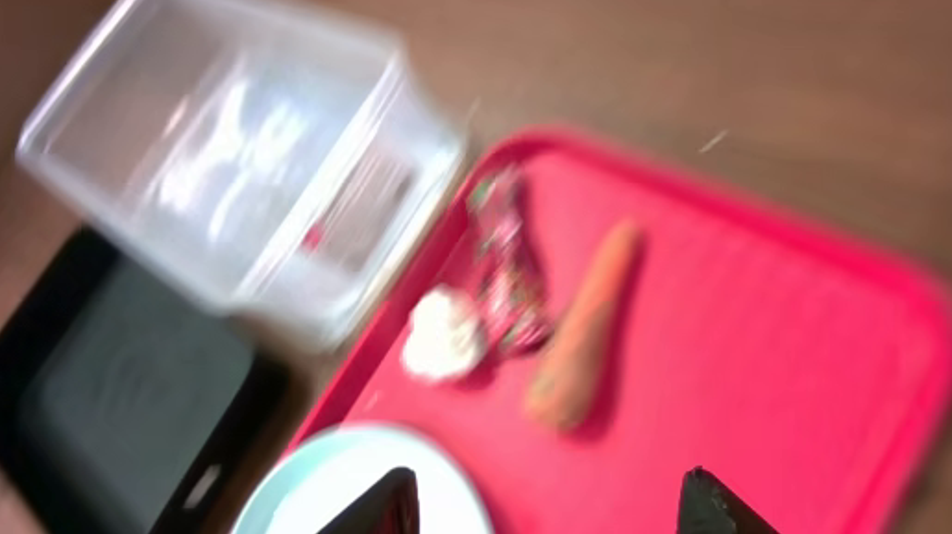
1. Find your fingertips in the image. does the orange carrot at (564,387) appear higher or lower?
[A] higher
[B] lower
A
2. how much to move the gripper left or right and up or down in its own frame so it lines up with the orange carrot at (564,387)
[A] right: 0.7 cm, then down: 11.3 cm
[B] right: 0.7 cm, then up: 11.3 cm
A
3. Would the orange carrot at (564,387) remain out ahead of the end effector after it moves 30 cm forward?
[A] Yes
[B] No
B
